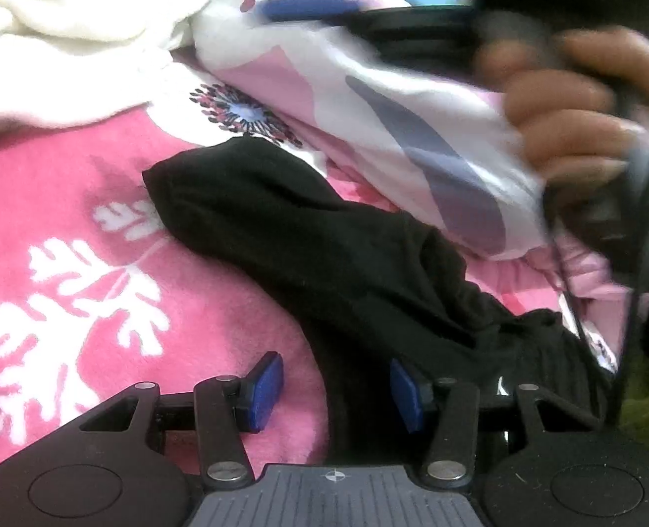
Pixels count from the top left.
Query: What distance is there between the point at (x=579, y=7) and the pink floral blanket at pixel (x=62, y=227) (centimetres)?
Result: 24.1 centimetres
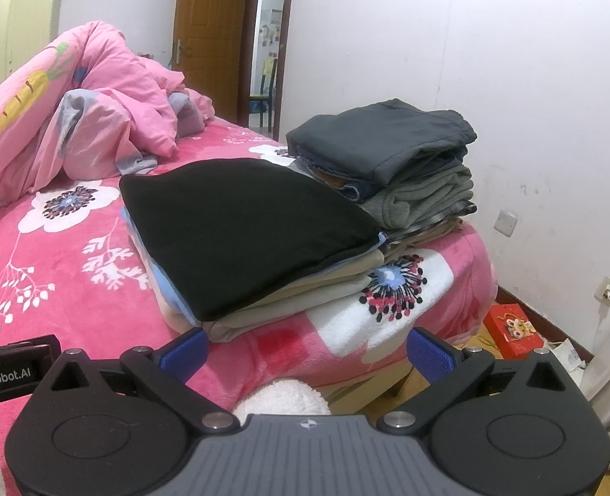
Query: What distance is there between the red box at pixel (x=511, y=328) and the folded black garment at pixel (x=240, y=225) (centimetres)?
Result: 105.5 centimetres
